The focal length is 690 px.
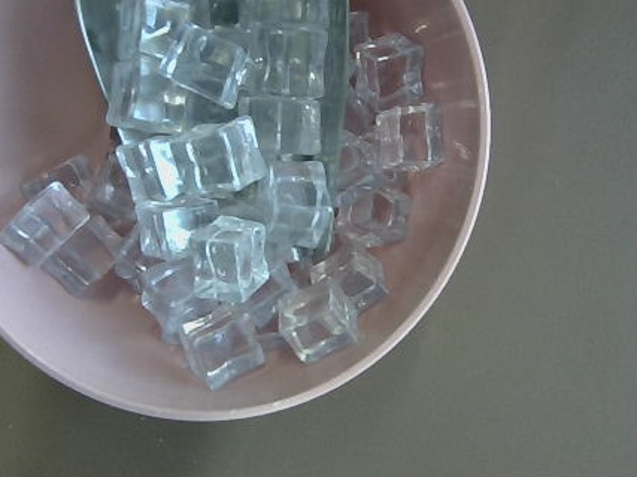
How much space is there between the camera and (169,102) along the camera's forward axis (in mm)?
246

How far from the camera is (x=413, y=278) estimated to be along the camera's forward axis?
25.6cm

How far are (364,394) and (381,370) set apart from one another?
0.014 meters

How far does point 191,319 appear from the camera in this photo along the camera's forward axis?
0.263m

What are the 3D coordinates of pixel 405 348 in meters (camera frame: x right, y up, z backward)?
(0.041, -0.052, -0.331)

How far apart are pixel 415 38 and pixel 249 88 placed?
7.2cm

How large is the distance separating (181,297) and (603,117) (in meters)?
0.205

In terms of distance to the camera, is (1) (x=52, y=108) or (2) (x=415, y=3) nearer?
(2) (x=415, y=3)

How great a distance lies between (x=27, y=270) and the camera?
27.6cm

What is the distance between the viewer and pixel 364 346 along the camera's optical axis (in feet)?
0.813

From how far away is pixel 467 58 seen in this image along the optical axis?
0.228 m

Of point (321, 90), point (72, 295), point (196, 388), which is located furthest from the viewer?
point (72, 295)

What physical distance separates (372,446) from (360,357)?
0.112m

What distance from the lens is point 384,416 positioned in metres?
0.335

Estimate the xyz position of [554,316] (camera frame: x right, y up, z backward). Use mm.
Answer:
(110, -37, -324)

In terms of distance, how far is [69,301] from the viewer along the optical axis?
283 mm

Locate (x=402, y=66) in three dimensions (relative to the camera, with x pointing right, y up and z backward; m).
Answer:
(0.033, 0.069, -0.273)

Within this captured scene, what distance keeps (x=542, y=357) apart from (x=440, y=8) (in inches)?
6.92

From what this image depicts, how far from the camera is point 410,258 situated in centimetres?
27.3

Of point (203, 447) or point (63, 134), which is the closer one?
point (63, 134)

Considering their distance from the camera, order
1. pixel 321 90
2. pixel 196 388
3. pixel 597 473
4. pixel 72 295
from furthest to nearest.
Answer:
pixel 597 473 → pixel 72 295 → pixel 196 388 → pixel 321 90

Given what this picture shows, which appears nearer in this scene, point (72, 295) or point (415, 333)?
point (72, 295)

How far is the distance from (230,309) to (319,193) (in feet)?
0.187
